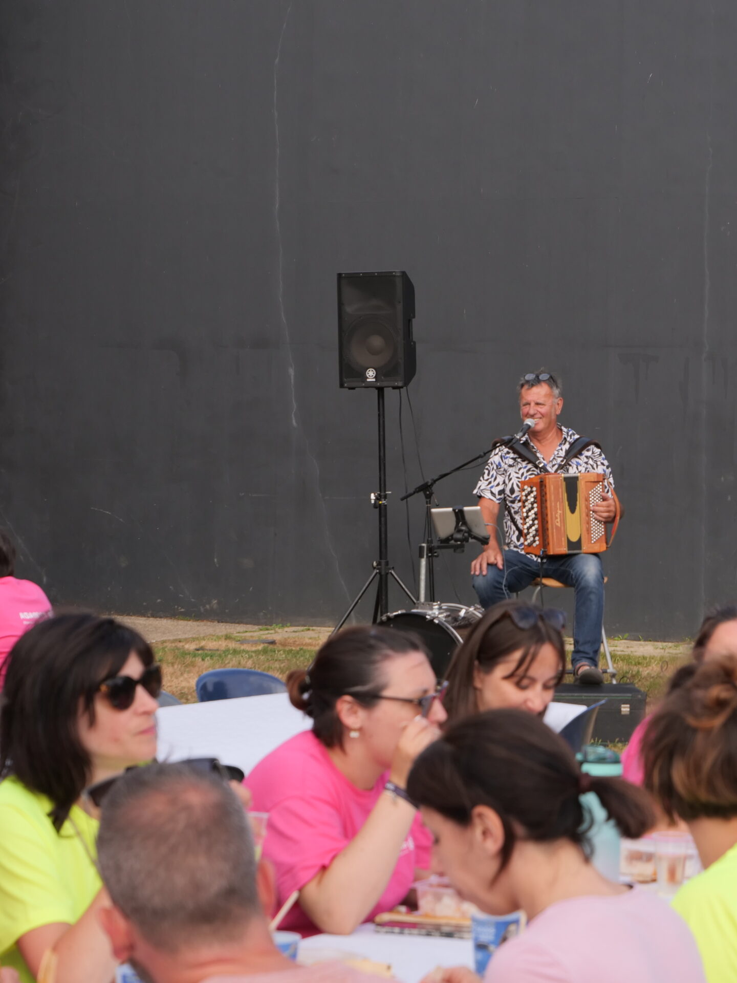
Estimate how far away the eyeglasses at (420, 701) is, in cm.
522.5
